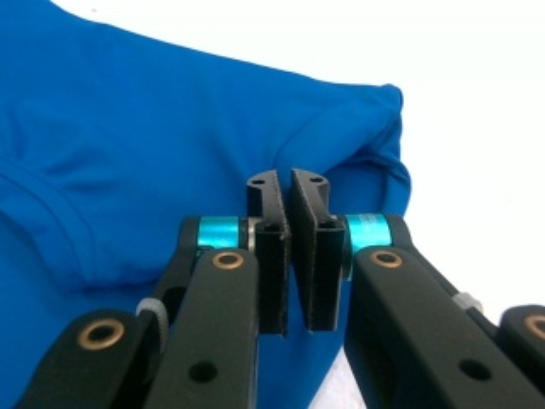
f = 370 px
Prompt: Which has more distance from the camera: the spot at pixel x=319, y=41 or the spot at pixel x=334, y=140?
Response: The spot at pixel x=319, y=41.

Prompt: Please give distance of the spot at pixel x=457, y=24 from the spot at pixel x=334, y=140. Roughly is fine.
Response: 15 cm.

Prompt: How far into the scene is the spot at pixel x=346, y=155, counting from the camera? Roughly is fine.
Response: 17 cm.

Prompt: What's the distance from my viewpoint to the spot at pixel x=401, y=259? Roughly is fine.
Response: 7 cm.

